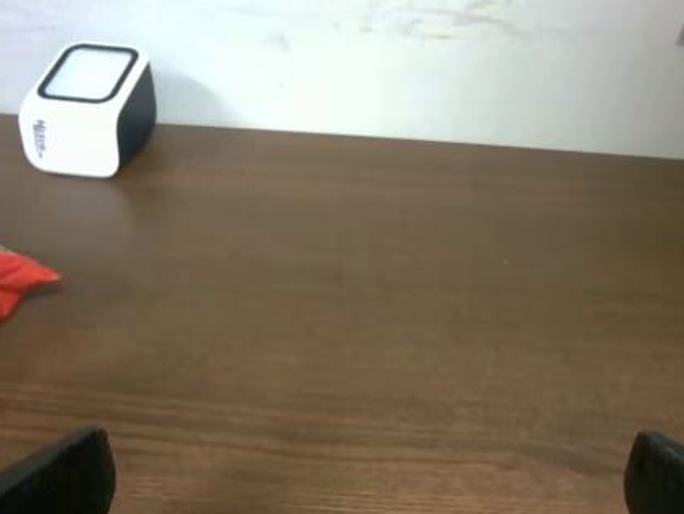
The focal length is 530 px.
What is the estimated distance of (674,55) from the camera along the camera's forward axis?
1.784ft

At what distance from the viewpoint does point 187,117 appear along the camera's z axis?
617mm

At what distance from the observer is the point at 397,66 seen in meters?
0.570

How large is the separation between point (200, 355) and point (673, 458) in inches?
11.33

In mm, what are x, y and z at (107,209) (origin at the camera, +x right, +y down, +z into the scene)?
(-200, -41, 464)

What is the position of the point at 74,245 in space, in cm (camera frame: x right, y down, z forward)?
(-20.6, -0.9, 41.9)

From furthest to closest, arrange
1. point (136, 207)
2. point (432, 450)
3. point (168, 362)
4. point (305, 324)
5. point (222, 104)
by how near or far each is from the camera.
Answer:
point (222, 104)
point (136, 207)
point (305, 324)
point (168, 362)
point (432, 450)

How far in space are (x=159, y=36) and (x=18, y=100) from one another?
18.9 centimetres

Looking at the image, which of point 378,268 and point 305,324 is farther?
point 378,268

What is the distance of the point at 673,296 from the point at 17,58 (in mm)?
682

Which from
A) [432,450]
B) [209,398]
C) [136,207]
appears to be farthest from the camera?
[136,207]

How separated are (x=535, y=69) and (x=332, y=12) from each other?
22.4 centimetres

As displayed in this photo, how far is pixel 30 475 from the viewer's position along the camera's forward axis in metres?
0.075

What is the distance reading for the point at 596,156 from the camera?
0.604 m

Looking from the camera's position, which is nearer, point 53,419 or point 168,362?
point 53,419

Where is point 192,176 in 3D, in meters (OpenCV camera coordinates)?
(-0.142, -0.077, 0.518)

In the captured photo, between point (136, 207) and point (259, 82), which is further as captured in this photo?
point (259, 82)

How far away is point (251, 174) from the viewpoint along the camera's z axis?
52.4 cm

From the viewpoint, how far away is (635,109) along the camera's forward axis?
22.82 inches

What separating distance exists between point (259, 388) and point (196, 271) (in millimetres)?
124

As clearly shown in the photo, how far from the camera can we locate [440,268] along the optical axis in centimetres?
41.3

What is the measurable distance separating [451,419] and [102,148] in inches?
15.28

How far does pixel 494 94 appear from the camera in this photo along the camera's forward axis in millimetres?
581
